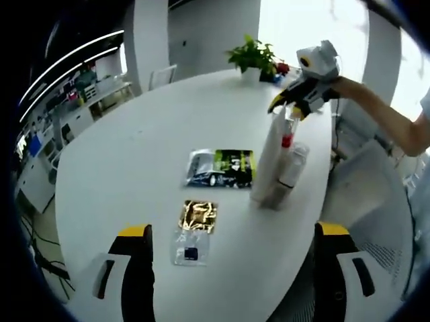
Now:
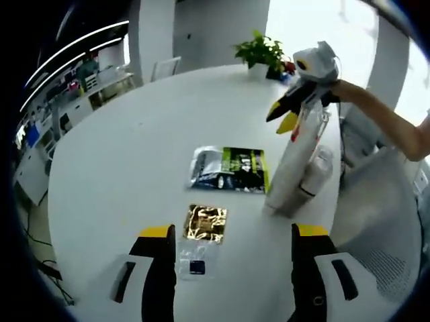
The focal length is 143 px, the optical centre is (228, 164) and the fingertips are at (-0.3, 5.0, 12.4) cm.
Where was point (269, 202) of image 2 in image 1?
[252, 195]
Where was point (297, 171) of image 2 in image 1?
[274, 166]
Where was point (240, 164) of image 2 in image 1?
[230, 163]
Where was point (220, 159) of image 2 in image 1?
[212, 161]
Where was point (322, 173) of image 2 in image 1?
[296, 166]
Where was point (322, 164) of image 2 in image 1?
[297, 158]
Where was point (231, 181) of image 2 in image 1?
[222, 179]
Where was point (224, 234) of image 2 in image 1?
[214, 225]
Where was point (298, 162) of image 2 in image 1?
[275, 158]
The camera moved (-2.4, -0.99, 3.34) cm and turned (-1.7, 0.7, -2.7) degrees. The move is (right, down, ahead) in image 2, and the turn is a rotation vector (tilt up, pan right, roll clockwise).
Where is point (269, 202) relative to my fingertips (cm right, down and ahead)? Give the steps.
In image 1: (252, 195)
Lens distortion: small
Without the rotation = (252, 195) rotated by (1.7, -0.7, 2.7) degrees = (249, 192)
Parallax in x = 249 - 269 = -20 px
Pixels from centre = 249 - 228 = 21 px
Depth = (focal length * move right - pixels from centre * move ahead) / parallax = (143 * (-2.4) - 21 * 3.34) / (-20) = (-343.2 - 70.14) / (-20) = -413.34 / (-20) = 20.7 cm
Right of the camera: about 6.1 cm
Down from the camera: about 5.7 cm
Offset = (right, down, depth) - fingertips = (6.1, 5.7, 20.7) - (-0.3, 5.0, 12.4) = (6.4, 0.7, 8.3) cm
If I closed now, would that point be between the fingertips? no
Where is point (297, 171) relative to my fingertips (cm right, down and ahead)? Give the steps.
In image 1: (274, 166)
Lens distortion: too large to triangulate
Estimated depth: about 14.2 cm
Right of the camera: about 7.4 cm
Down from the camera: about 0.7 cm
Offset = (right, down, depth) - fingertips = (7.4, 0.7, 14.2) - (-0.3, 5.0, 12.4) = (7.7, -4.3, 1.8) cm
If I closed now, would that point be between the fingertips? no
